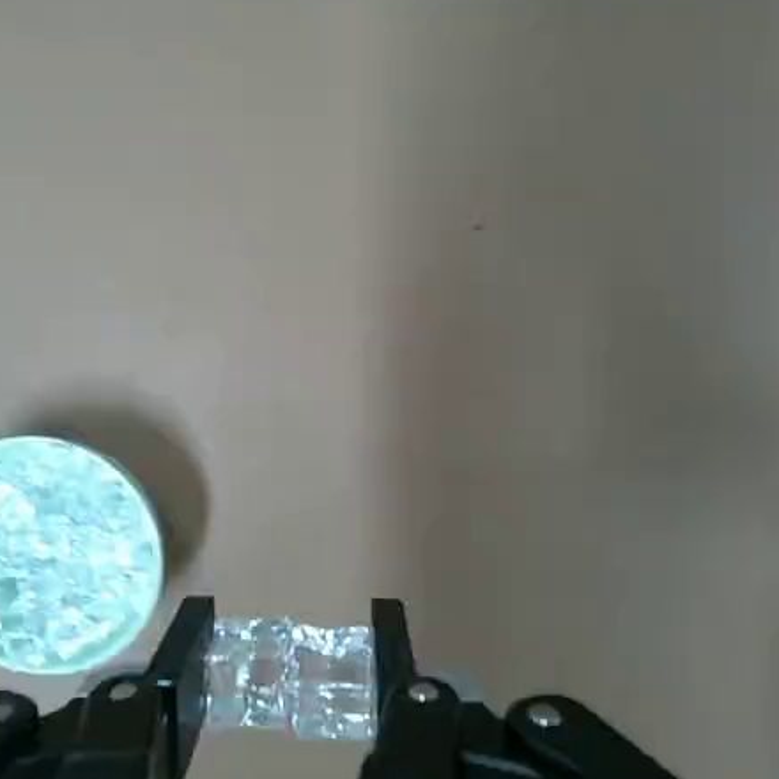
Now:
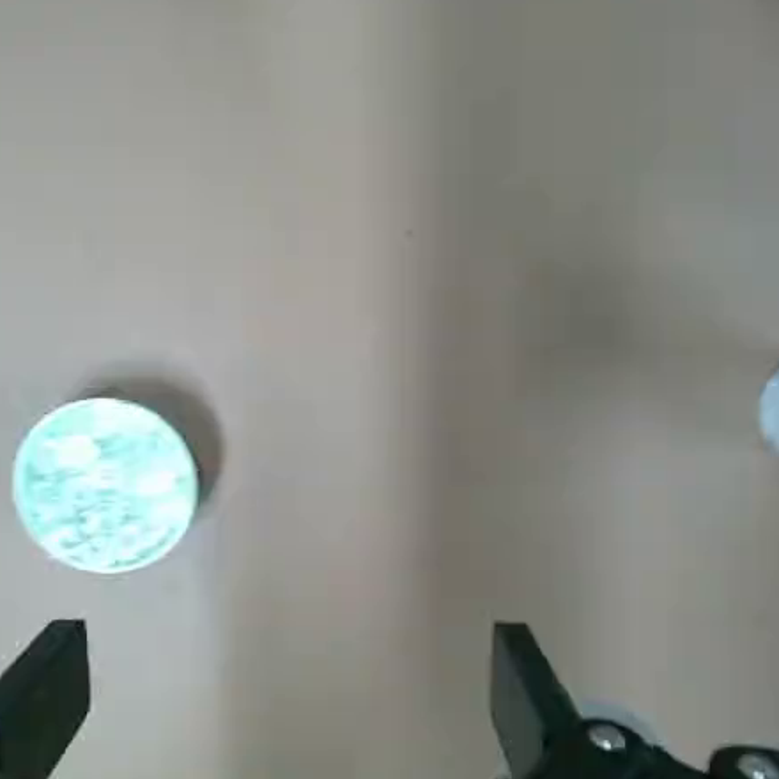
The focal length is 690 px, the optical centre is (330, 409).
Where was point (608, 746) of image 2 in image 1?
on the gripper
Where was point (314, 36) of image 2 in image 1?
out of view
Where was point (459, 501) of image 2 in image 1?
[518, 599]
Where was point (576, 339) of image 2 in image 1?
[691, 391]
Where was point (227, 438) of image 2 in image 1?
[213, 495]
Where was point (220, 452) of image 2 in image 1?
[203, 513]
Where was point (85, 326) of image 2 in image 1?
[35, 336]
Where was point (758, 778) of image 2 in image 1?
on the gripper
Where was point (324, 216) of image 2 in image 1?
[361, 207]
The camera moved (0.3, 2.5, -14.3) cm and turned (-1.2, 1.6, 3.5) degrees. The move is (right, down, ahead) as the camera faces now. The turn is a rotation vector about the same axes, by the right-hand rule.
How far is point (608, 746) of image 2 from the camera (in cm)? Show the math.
In image 1: it moves with the camera, so can't triangulate
Estimated depth ≈ 9.3 cm
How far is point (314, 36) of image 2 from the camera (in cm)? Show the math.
In image 1: out of view, so can't triangulate
Estimated depth ≈ 52.7 cm
